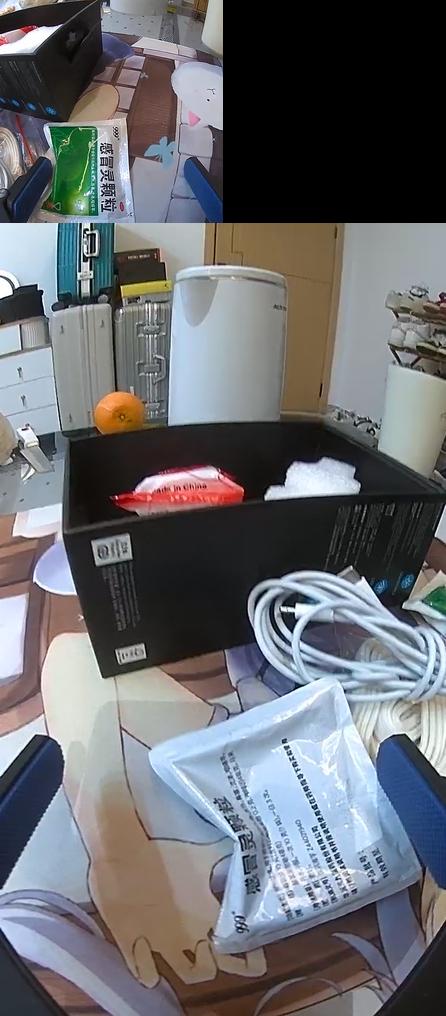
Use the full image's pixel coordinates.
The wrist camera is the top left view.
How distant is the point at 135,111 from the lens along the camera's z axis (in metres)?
0.144

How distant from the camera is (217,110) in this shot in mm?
141

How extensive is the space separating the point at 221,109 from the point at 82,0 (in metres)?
0.196

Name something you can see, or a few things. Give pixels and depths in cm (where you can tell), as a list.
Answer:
- cream rope coil (7,151)
- printed mat (163,117): 13.9 cm
- green sachet (85,169): 11.0 cm
- black box (28,76): 9.5 cm

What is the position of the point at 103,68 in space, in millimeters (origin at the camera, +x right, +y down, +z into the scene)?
(-9, -51, 182)

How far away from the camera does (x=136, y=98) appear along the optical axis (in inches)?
6.04

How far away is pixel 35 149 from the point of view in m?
0.124

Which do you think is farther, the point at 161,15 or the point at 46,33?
the point at 161,15

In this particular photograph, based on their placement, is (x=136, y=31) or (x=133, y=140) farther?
(x=136, y=31)

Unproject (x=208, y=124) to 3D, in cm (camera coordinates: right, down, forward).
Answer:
(9.2, 1.2, 13.2)

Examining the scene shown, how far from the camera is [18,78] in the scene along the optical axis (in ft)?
0.327

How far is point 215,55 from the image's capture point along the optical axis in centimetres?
20.0

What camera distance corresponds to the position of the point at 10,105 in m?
0.139

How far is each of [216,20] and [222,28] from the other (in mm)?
14

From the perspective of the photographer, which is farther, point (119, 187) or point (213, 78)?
point (213, 78)

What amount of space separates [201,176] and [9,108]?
0.599ft

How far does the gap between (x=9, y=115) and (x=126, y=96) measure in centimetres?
12.7

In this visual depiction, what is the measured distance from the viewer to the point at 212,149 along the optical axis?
117 mm
